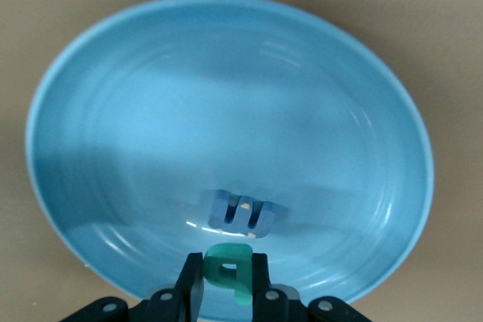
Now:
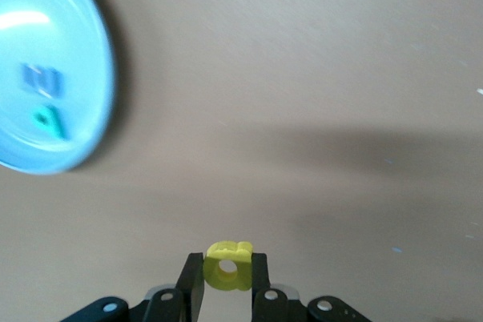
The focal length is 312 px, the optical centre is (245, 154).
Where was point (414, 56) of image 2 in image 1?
out of view
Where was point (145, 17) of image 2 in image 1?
[458, 168]
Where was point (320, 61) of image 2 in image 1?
out of view
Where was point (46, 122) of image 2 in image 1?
hidden
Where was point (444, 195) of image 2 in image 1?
out of view
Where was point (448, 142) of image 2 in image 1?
out of view
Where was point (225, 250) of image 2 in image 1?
moved
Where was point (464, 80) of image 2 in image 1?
out of view
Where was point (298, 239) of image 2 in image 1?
out of view
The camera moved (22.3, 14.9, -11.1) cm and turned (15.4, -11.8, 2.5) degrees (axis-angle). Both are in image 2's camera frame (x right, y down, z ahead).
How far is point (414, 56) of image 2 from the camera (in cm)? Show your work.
Match in image 1: out of view, so can't triangulate
Depth by eye ≈ 20.3 cm
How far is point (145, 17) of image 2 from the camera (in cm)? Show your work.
Match in image 1: (458, 168)
Lens distortion: small
Without the rotation = (458, 168) rotated by (-15.4, 11.8, -2.5) degrees = (588, 254)
Shift in x = 588 - 145 = 443 px
Pixels from centre = 588 - 245 = 343 px
Depth = (focal length * move right - pixels from centre * move ahead) / shift = (312 * 22.3 - 343 * (-11.1)) / 443 = (6957.6 - (-3807.3)) / 443 = 10764.9 / 443 = 24.3 cm
